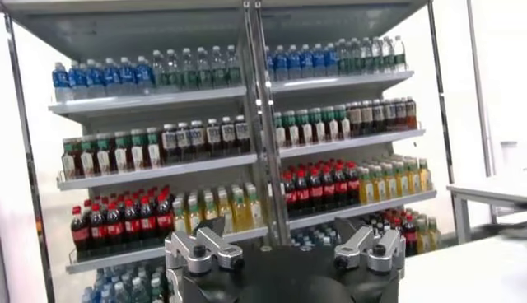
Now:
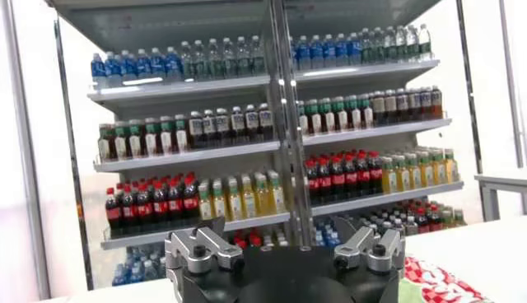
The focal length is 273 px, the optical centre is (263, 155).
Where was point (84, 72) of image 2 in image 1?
[47, 78]
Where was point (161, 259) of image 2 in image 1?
[134, 280]
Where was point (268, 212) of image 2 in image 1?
[245, 226]
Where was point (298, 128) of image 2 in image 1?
[275, 140]
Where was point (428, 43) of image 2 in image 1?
[403, 54]
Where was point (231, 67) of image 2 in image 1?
[206, 77]
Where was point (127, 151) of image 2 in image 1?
[94, 167]
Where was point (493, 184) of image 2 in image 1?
[464, 195]
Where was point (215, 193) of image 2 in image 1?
[190, 209]
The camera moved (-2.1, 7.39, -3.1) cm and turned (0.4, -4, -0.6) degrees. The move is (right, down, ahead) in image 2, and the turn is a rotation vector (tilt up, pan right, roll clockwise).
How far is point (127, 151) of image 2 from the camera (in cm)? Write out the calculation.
In image 1: (94, 167)
Lens distortion: small
With the camera's turn undone = (94, 167) rotated by (-0.4, 4, 0.6) degrees = (119, 167)
Parallax in y = 167 - 151 = 16 px
Pixels from centre = 167 - 155 = 12 px
Depth = (focal length * move down - pixels from centre * move ahead) / parallax = (273 * 7.39 - 12 * (-3.1)) / 16 = (2017.47 - (-37.2)) / 16 = 2054.67 / 16 = 128.4 cm
